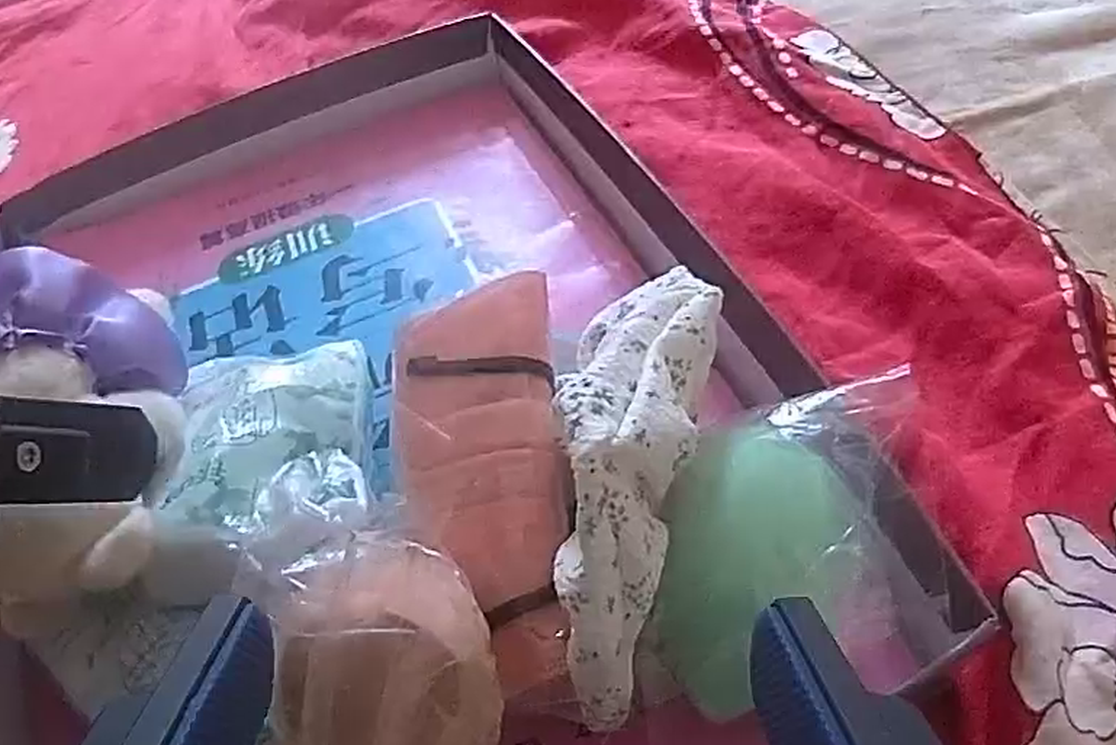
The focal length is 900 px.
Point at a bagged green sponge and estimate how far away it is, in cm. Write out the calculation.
Position in the image: (766, 520)
Edges: (660, 651), (825, 459)
Apparent size = √((825 - 660)² + (651 - 459)²) = 253 px
Actual size ≈ 5.0 cm
Depth = focal length · actual size / apparent size = 900 · 5.0 / 253 = 17.8 cm
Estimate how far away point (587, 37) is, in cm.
37.8
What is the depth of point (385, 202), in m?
0.32
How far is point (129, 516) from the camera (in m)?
0.17
